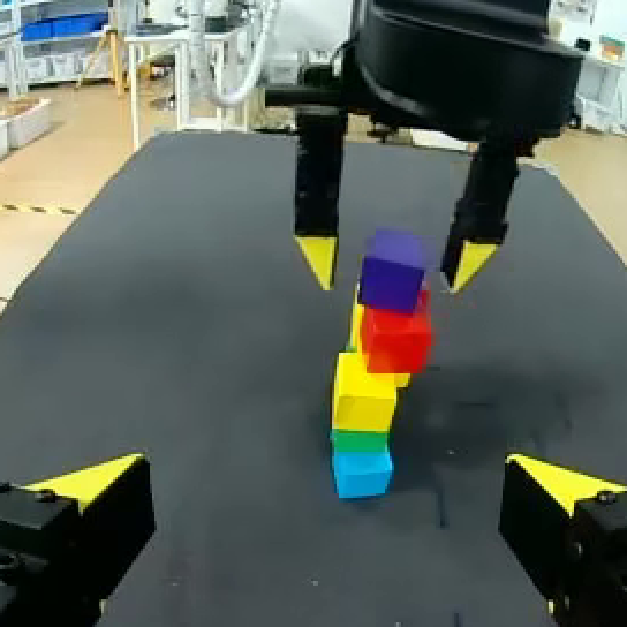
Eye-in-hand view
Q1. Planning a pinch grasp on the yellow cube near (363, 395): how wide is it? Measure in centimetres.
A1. I'd estimate 3.1 centimetres.

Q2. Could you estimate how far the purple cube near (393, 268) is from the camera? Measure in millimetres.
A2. The depth is 230 millimetres.

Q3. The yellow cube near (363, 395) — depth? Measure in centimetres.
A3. Looks like 24.3 centimetres.

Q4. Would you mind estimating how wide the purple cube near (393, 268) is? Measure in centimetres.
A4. The purple cube near (393, 268): about 3.0 centimetres.

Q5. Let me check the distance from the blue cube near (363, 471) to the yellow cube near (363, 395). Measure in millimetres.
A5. I'd say 59 millimetres.

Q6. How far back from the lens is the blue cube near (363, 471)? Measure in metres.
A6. It's roughly 0.270 metres from the lens.

